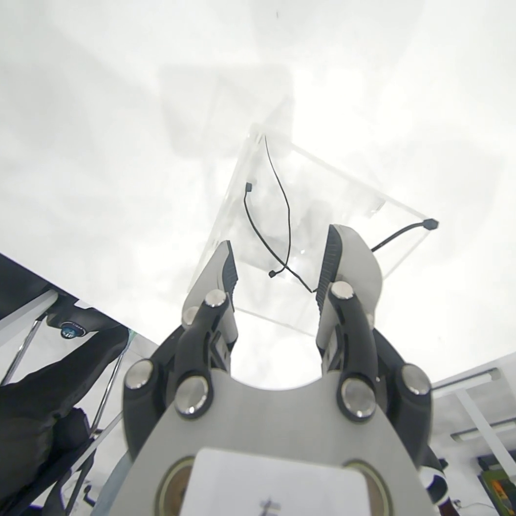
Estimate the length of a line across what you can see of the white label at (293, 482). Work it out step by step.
Physical size ≈ 3.7 cm
Endpoints: (189, 482), (365, 482)
Size in the image = 365 - 189 = 176 px
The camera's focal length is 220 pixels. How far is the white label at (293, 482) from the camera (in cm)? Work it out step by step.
Distance from the camera = focal length * physical size / size in the image = 220 * 3.7 / 176 = 4.6 cm
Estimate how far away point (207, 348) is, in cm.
6.9
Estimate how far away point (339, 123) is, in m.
0.12
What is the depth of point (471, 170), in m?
0.13
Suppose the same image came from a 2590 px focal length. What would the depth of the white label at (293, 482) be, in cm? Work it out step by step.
Distance from the camera = focal length * physical size / size in the image = 2590 * 3.7 / 176 = 54.4 cm
